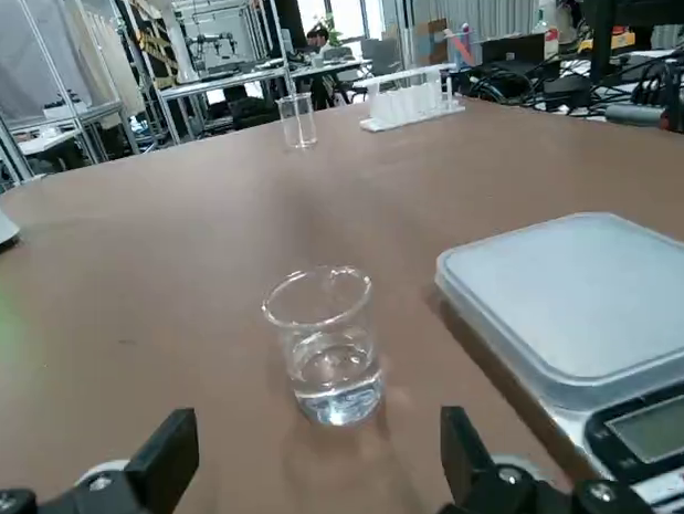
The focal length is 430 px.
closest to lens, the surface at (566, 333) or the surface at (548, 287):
The surface at (566, 333).
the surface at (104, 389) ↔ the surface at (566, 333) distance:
29.8cm.
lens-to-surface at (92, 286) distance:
46.2cm.
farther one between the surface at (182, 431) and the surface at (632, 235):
The surface at (632, 235).
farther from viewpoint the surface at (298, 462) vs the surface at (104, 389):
The surface at (104, 389).
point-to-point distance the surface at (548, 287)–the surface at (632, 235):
8.7cm.
